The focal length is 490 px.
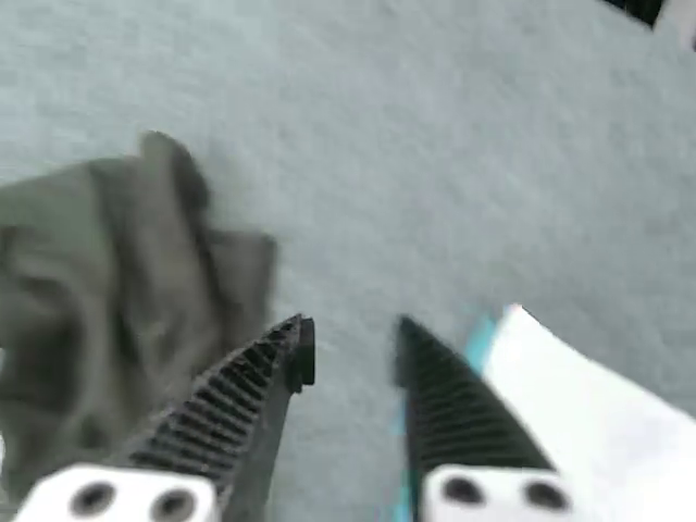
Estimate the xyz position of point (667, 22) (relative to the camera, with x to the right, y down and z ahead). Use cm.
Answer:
(19.3, -13.9, 29.2)

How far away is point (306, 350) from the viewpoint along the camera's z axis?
0.129m

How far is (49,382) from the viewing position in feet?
0.789

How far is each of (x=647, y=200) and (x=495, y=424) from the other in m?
0.246

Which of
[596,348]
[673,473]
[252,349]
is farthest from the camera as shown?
[596,348]

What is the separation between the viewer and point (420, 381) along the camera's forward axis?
10.6 centimetres

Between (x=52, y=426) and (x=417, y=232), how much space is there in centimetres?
20.4

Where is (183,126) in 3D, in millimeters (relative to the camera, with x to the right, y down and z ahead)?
(-83, -67, 258)

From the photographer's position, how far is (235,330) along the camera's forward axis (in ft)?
0.830

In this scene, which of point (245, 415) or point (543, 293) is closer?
point (245, 415)

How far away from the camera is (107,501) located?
0.241 feet

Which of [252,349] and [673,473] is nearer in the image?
[252,349]

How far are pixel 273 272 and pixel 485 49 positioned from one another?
0.560 ft

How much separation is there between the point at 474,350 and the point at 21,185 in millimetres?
241

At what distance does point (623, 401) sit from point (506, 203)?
11.3cm

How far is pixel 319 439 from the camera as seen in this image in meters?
0.254

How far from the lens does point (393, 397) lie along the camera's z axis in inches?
10.18

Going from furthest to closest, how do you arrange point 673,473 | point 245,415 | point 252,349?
point 673,473, point 252,349, point 245,415

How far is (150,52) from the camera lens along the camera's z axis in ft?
0.848

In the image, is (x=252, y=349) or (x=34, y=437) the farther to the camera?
(x=34, y=437)

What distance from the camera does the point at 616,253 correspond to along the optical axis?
0.276 meters

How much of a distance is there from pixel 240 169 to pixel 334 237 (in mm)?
61

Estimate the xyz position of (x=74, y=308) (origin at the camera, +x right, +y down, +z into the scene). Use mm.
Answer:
(-133, 26, 246)
